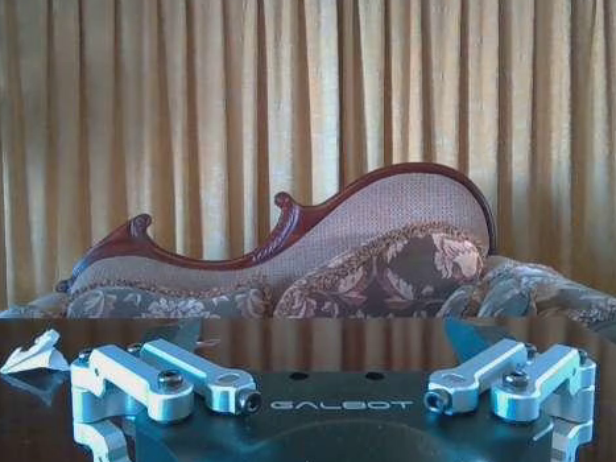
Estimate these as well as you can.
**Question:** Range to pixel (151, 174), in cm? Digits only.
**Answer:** 253.7

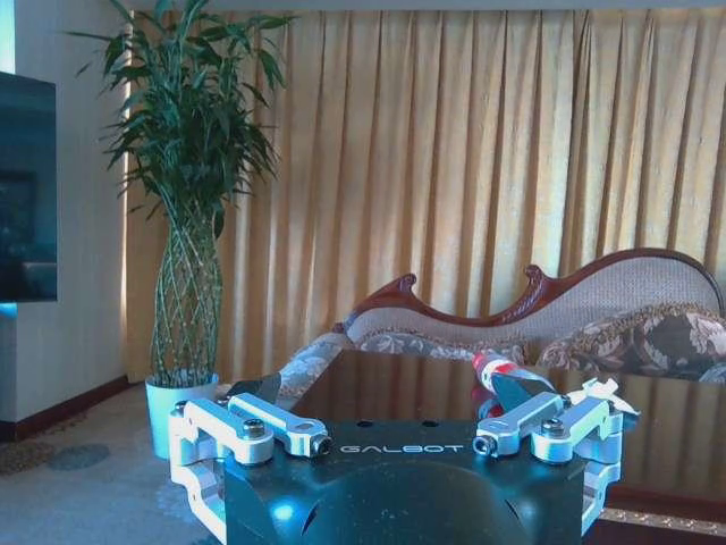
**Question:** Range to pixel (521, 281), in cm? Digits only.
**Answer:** 253.7

